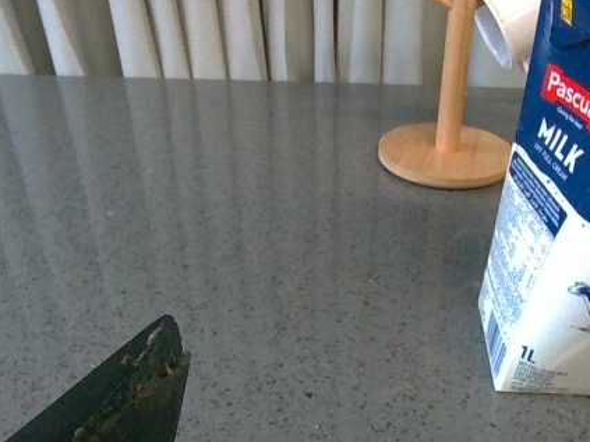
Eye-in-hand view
gap between jaw tips and the cup at (505, 20)?
Approx. 37.9 cm
how far ahead along the gripper direction is the wooden mug tree at (444, 155)
Approx. 37.9 cm
Looking down from my wrist, is the wooden mug tree at (444, 155) off to my left?
No
